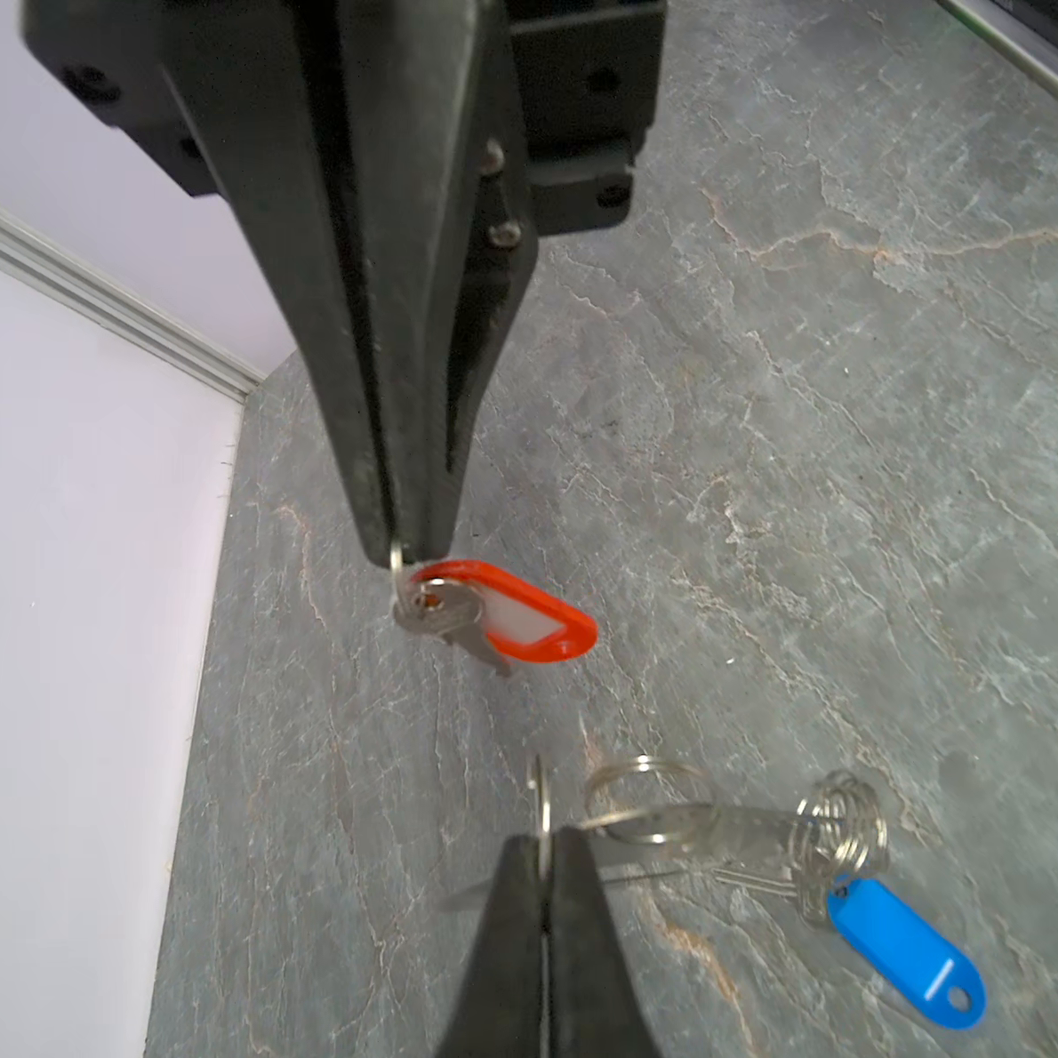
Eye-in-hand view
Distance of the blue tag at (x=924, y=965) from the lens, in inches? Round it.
7 inches
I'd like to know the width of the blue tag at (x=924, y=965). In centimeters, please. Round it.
2 centimeters
